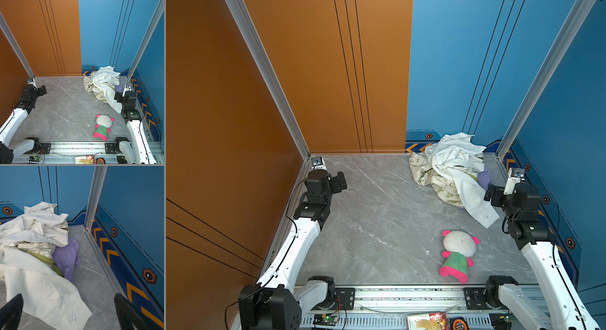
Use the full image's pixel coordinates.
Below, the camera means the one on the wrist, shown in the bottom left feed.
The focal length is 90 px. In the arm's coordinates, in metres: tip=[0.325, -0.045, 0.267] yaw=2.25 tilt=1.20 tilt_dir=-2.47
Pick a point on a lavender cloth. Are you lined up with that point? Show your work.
Lavender cloth: pixel (67, 257)
Going straight down, the gripper lands at: (65, 322)
Offset right in the image ≈ 0.004 m
Offset up in the image ≈ 0.194 m
Image right, in the arm's axes = (cos(yaw), sin(yaw)) = (cos(2.25), sin(2.25)) = (-0.628, 0.778)
Image up, in the arm's axes = (-sin(yaw), cos(yaw)) = (-0.778, -0.628)
Move = offset right × image right + offset up × image up = 0.004 × (-0.628, 0.778) + 0.194 × (-0.778, -0.628) = (-0.153, -0.119) m
Target = tip + move = (0.325, -0.045) + (-0.153, -0.119) = (0.172, -0.164) m
Distance to move = √((-0.153)² + (-0.119)²) = 0.194 m
Lined up (within 0.02 m)? 0.194 ≥ 0.02, so no
